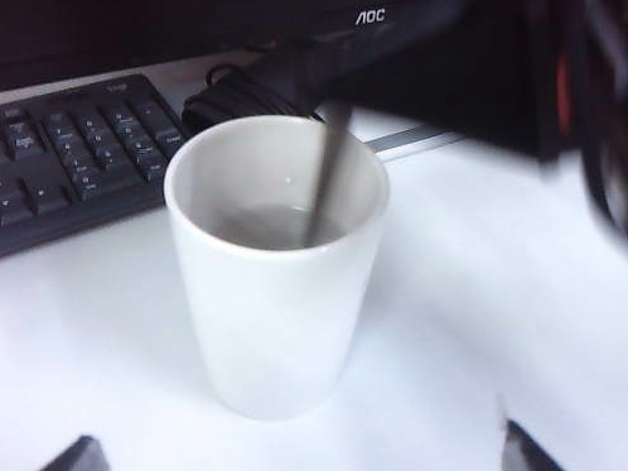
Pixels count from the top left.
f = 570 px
is the cup closer to the camera than the black keyboard at (43, 168) or farther? pick one please
A: closer
B: farther
A
Going by the picture alone, is the black keyboard at (43, 168) up or down from the cup? Pick one.
A: up
B: down
A
Left or right: which way does the black keyboard at (43, 168) travel to reach the cup in this shot?
A: right
B: left
A
